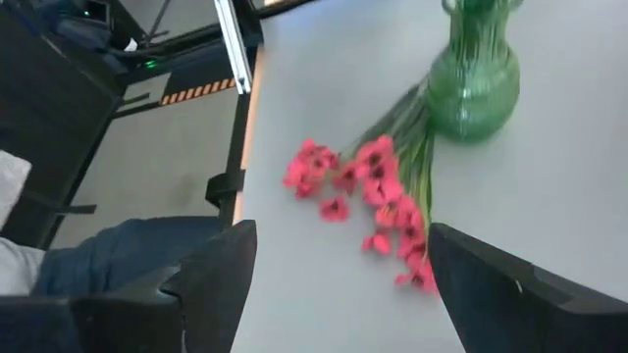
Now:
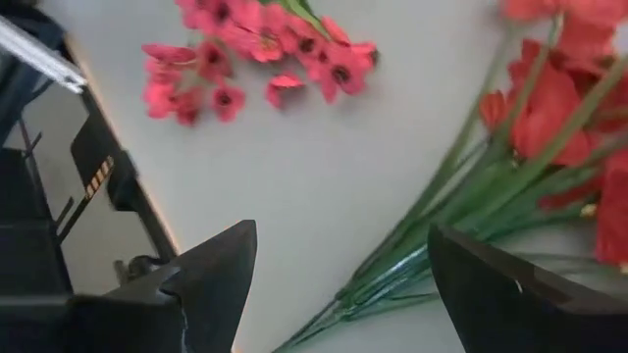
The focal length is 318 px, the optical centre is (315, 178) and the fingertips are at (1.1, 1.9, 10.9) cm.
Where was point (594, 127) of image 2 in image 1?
out of view
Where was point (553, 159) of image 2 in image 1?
out of view
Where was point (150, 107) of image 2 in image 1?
[287, 175]
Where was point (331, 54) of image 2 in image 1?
[420, 259]
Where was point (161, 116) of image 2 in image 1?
[288, 184]
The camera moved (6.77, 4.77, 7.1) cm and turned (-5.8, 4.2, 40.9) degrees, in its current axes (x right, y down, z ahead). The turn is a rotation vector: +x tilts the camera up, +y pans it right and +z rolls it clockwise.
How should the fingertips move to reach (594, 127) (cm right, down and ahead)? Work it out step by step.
Same point in image 1: out of view, so can't triangulate
Depth by eye ≈ 11.4 cm
Right of the camera = (x - centre x) * depth / focal length = (594 - 315) * 11.4 / 318 = 10.0 cm
Down from the camera = (y - centre y) * depth / focal length = (127 - 178) * 11.4 / 318 = -1.8 cm
From the fingertips = (right, down, depth) - fingertips = (10.0, -1.8, 11.4) - (1.1, 1.9, 10.9) = (8.9, -3.7, 0.5) cm
Is that point where the fingertips would close? no
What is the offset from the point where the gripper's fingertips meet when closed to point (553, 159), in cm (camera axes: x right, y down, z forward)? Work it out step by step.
Same point in image 1: out of view, so can't triangulate
Depth by eye ≈ 12.0 cm
Right of the camera = (x - centre x) * depth / focal length = (553 - 315) * 12.0 / 318 = 9.0 cm
Down from the camera = (y - centre y) * depth / focal length = (159 - 178) * 12.0 / 318 = -0.7 cm
From the fingertips = (right, down, depth) - fingertips = (9.0, -0.7, 12.0) - (1.1, 1.9, 10.9) = (7.9, -2.6, 1.1) cm
Is that point where the fingertips would close? no
